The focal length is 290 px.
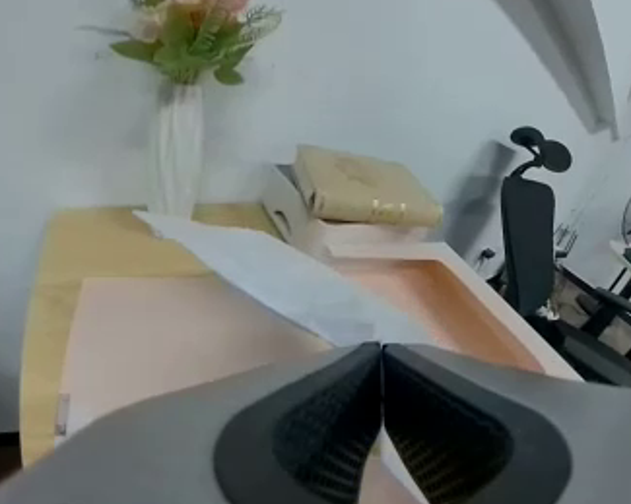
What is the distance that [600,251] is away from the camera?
6.615 feet

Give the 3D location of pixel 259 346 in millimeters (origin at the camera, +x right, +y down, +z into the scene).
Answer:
(-64, 105, 334)

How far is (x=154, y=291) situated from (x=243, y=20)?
342mm

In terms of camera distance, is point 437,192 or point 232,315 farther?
point 437,192

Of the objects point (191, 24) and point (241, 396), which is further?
point (191, 24)

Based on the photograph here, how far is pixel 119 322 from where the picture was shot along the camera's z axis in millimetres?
305

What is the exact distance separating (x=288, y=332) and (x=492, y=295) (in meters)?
0.302

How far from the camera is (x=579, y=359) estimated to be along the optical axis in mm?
563

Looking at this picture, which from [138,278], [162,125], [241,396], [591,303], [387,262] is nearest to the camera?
[241,396]

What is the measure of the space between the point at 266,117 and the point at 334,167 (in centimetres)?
15.0

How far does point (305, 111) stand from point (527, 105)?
3.047ft

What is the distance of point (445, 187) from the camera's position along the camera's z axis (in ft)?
2.842

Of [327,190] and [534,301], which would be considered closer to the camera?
[327,190]

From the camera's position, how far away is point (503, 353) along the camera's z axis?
345mm

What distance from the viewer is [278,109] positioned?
0.464m

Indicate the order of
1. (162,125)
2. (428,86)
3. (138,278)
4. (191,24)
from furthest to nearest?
1. (428,86)
2. (138,278)
3. (162,125)
4. (191,24)

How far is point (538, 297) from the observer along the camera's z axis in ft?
3.084

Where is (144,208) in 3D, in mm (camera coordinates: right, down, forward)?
(-276, -62, 455)

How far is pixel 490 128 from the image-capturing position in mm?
796

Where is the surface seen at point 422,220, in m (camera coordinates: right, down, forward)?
(0.167, -0.049, 0.438)

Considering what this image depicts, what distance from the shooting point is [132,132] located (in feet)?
1.254

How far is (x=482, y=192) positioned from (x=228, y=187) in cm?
99.2

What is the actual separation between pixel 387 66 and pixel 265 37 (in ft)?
0.839
